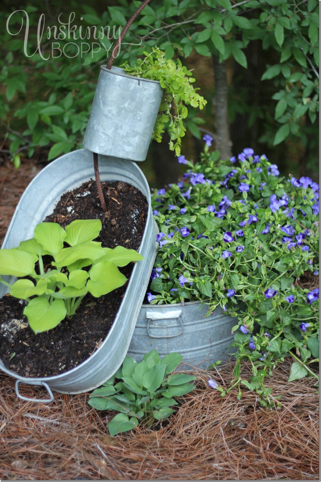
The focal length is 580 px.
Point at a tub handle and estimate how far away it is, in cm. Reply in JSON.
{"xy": [35, 399], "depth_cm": 155.7}
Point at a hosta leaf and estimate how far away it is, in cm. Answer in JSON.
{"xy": [78, 253], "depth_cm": 164.2}
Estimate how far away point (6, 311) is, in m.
1.73
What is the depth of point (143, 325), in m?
1.79
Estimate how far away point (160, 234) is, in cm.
186.6
